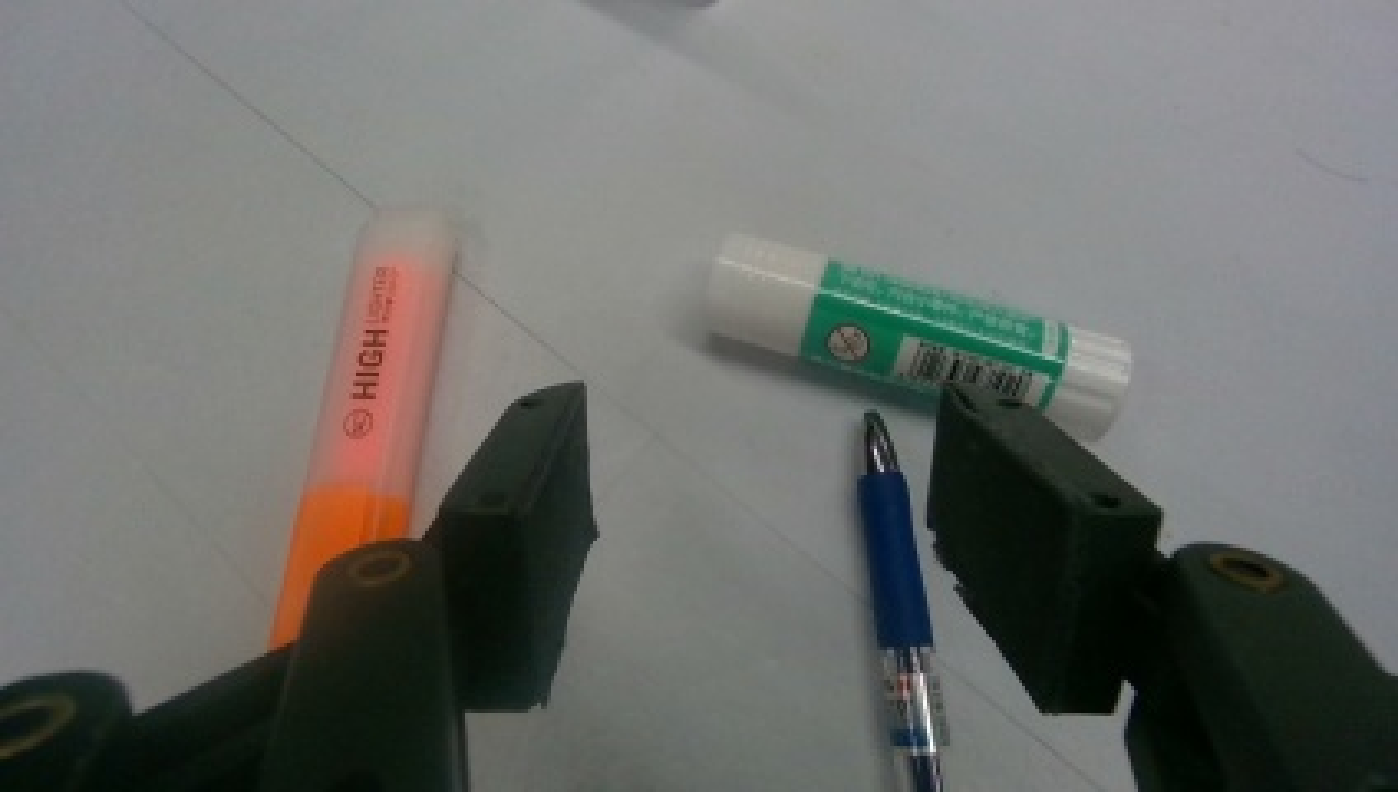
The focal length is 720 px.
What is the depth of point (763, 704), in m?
0.158
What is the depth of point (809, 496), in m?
0.173
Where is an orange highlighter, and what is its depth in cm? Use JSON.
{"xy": [357, 496], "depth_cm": 16.6}
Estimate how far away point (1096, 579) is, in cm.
7.2
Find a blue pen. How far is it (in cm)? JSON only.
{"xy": [885, 506], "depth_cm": 16.1}
